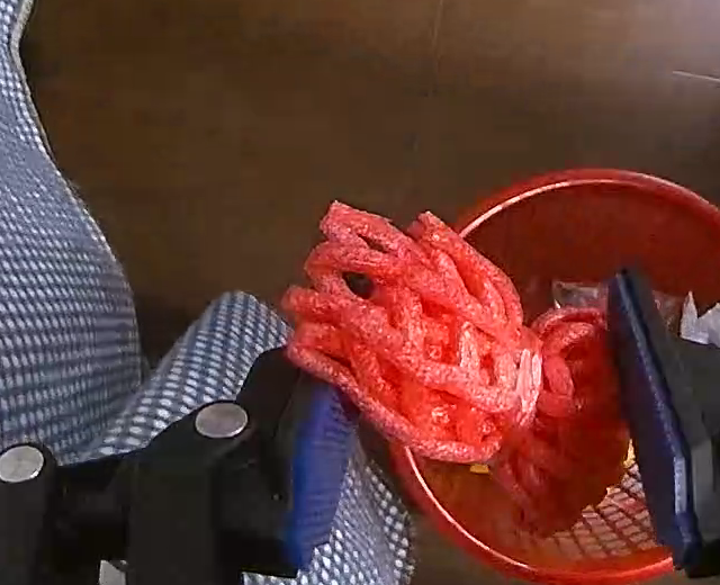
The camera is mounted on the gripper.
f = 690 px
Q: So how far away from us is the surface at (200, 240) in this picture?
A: About 20.6 in
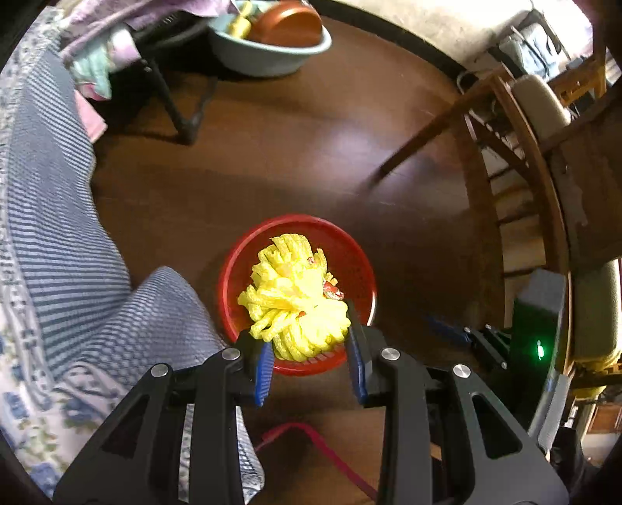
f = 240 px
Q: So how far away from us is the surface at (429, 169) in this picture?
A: About 27.6 in
